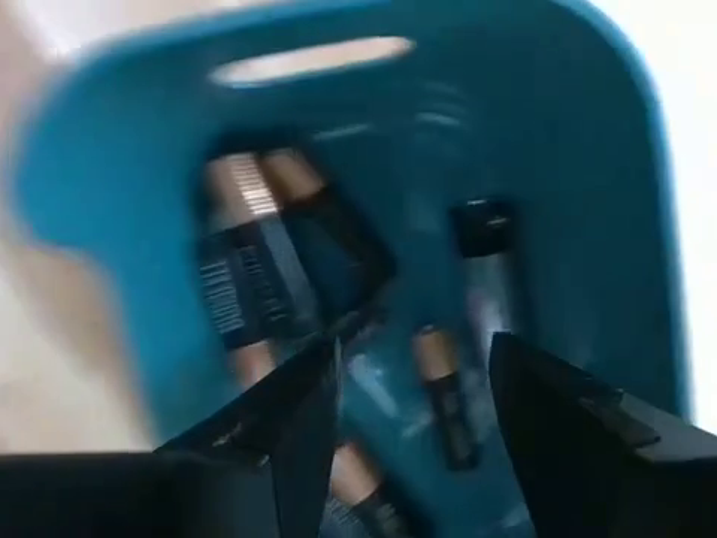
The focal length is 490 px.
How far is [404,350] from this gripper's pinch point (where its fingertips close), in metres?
0.03

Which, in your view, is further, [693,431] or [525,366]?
[525,366]

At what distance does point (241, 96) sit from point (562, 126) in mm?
84

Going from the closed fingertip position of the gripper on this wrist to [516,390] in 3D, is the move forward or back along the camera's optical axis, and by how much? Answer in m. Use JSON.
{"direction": "back", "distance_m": 0.020}

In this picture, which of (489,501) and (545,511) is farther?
(489,501)

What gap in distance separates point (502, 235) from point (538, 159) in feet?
0.07

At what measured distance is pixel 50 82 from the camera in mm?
129

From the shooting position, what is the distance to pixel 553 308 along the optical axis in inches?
5.41

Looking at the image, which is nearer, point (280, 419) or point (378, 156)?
point (280, 419)

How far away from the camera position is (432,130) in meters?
0.13

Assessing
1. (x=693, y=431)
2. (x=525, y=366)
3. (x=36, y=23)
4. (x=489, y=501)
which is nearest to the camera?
(x=693, y=431)

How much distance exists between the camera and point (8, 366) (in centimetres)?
14.1

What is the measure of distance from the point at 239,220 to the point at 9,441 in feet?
0.32

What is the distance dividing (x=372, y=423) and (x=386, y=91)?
0.306ft

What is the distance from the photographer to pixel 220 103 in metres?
0.13

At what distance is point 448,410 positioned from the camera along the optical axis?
0.457 feet

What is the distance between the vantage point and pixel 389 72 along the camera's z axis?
12.5cm

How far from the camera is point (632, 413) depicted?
0.07m

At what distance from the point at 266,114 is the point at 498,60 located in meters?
0.06

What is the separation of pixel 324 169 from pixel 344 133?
1.1 cm

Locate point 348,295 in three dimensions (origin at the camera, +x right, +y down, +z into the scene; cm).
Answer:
(-0.2, 0.7, 13.4)

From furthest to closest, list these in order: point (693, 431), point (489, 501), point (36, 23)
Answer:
point (489, 501) → point (36, 23) → point (693, 431)

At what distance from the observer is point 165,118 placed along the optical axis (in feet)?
0.41

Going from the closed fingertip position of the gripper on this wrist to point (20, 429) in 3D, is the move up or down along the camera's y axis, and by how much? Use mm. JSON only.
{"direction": "down", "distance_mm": 28}

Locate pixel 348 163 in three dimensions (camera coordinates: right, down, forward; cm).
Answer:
(-0.2, -2.8, 13.2)

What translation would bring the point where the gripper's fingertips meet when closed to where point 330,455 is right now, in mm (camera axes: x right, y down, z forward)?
(-20, 16, -17)

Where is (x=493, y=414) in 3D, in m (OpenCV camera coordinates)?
(0.040, 0.043, 0.143)
